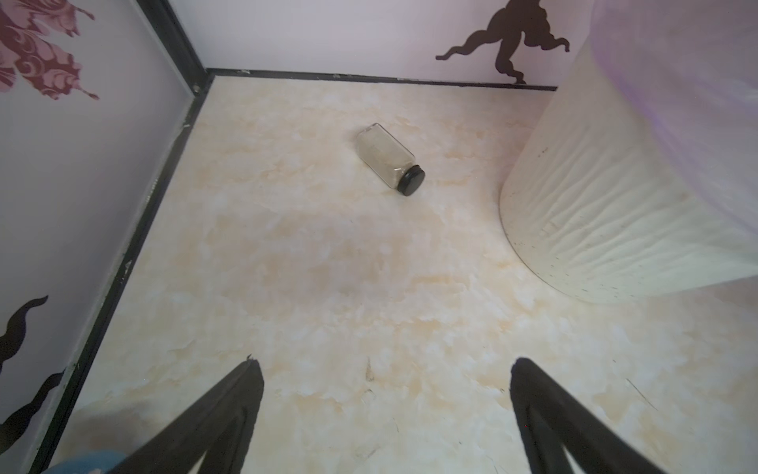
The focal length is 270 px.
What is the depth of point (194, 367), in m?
0.274
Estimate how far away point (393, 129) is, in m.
0.439
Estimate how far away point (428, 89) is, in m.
0.491
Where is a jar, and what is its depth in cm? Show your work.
Position in the image: (390, 162)
Opposite edges: (361, 130), (418, 188)
Apparent size = √((418 − 361)² + (188 − 130)²) = 81 px
Actual size ≈ 11.4 cm
Distance from the camera = focal length × actual size / apparent size = 270 × 11.4 / 81 = 38.0 cm
